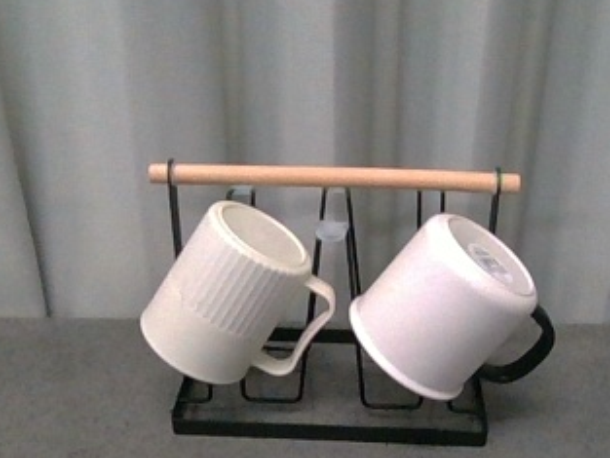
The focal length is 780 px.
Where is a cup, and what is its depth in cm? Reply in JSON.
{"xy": [242, 269], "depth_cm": 47.2}
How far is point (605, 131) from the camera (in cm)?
62.9
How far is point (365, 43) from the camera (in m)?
0.60
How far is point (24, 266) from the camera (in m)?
0.69
